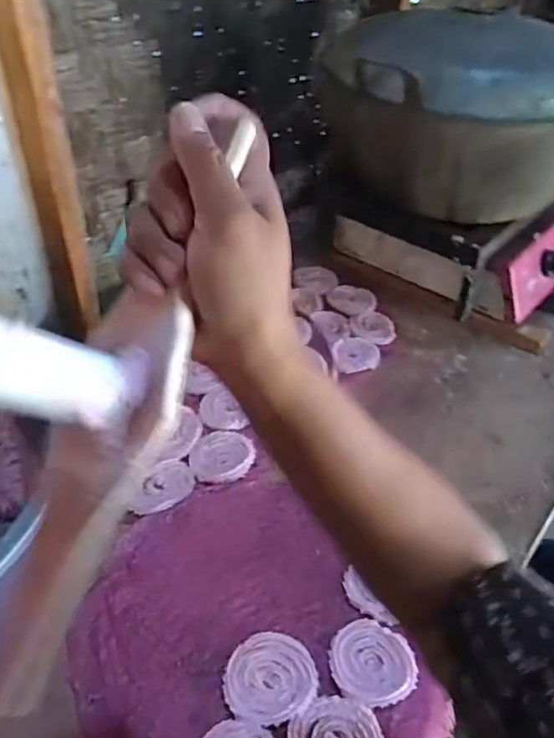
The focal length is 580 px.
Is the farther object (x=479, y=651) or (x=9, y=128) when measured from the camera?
(x=9, y=128)

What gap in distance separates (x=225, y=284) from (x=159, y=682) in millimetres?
434

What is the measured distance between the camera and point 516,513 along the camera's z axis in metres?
0.70

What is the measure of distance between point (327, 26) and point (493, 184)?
0.63 metres

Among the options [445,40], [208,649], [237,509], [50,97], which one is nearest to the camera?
[208,649]

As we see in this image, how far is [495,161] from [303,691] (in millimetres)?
685

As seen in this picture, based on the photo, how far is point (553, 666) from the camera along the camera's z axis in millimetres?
263

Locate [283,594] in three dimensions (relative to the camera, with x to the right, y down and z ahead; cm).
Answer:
(0.8, 23.7, 61.0)

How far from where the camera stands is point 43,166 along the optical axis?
0.81 meters

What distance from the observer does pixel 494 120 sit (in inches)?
28.41

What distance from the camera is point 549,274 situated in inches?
37.24

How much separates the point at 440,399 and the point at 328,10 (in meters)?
0.85

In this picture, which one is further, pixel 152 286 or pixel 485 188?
pixel 485 188

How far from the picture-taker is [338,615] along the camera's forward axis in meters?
0.59

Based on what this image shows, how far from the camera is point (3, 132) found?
2.538 ft

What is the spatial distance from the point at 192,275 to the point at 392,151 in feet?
2.21

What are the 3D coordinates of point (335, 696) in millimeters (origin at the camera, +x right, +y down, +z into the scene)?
(54, 298, 525)

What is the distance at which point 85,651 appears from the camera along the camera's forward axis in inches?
21.88

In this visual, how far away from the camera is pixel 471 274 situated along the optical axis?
0.88m

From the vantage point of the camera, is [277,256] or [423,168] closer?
[277,256]

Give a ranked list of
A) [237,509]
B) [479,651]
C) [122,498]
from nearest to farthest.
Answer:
[122,498] → [479,651] → [237,509]

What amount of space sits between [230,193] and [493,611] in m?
0.25

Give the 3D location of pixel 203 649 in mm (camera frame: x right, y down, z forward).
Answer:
(-71, 271, 564)
